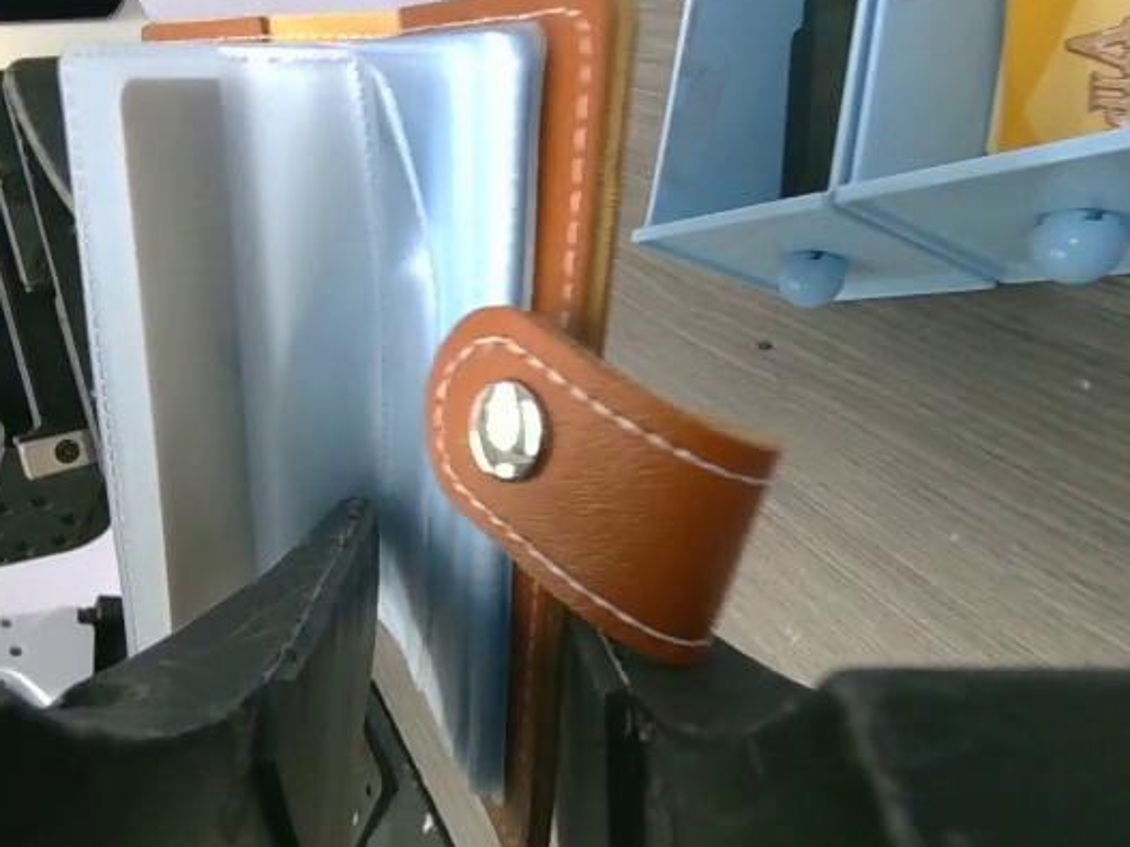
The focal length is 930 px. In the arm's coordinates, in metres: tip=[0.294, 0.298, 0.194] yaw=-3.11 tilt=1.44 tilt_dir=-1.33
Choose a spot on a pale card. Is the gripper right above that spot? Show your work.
Pale card: pixel (189, 329)
Where the gripper would land: (453, 521)
Offset right in the picture ~ 0.009 m, ignoring height (the point only appears left of the landing spot because of the viewpoint)
Offset up in the picture ~ 0.016 m
Picture right, in the arm's axes = (cos(yaw), sin(yaw)) = (cos(-3.11), sin(-3.11)) = (-1.000, -0.032)
Picture up, in the arm's axes = (-sin(yaw), cos(yaw)) = (0.032, -1.000)
Move = offset right * picture right + offset up * picture up = 0.009 * (-1.000, -0.032) + 0.016 * (0.032, -1.000) = (-0.008, -0.016) m
Goal = tip + move = (0.294, 0.298) + (-0.008, -0.016) = (0.286, 0.282) m
Length of the move = sqrt((-0.008)**2 + (-0.016)**2) = 0.018 m
Lined up (within 0.02 m)? 0.018 < 0.02, so yes
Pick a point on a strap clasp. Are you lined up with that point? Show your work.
Strap clasp: pixel (599, 466)
Where the gripper would land: (453, 521)
Offset right in the picture ~ 0.062 m
Offset up in the picture ~ -0.016 m, ignoring height (the point only appears above the landing spot because of the viewpoint)
Picture right, in the arm's axes = (cos(yaw), sin(yaw)) = (cos(-3.11), sin(-3.11)) = (-1.000, -0.032)
Picture up, in the arm's axes = (-sin(yaw), cos(yaw)) = (0.032, -1.000)
Move = offset right * picture right + offset up * picture up = 0.062 * (-1.000, -0.032) + (-0.016) * (0.032, -1.000) = (-0.063, 0.014) m
Goal = tip + move = (0.294, 0.298) + (-0.063, 0.014) = (0.231, 0.312) m
Length of the move = sqrt((-0.063)**2 + 0.014**2) = 0.065 m
Lined up (within 0.02 m)? 0.065 >= 0.02, so no
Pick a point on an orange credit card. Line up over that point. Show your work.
Orange credit card: pixel (1092, 18)
Where the gripper would land: (453, 521)
Offset right in the picture ~ 0.069 m
Offset up in the picture ~ 0.141 m
Picture right, in the arm's axes = (cos(yaw), sin(yaw)) = (cos(-3.11), sin(-3.11)) = (-1.000, -0.032)
Picture up, in the arm's axes = (-sin(yaw), cos(yaw)) = (0.032, -1.000)
Move = offset right * picture right + offset up * picture up = 0.069 * (-1.000, -0.032) + 0.141 * (0.032, -1.000) = (-0.064, -0.143) m
Goal = tip + move = (0.294, 0.298) + (-0.064, -0.143) = (0.230, 0.155) m
Length of the move = sqrt((-0.064)**2 + (-0.143)**2) = 0.157 m
Lined up already (within 0.02 m)? 0.157 >= 0.02, so no
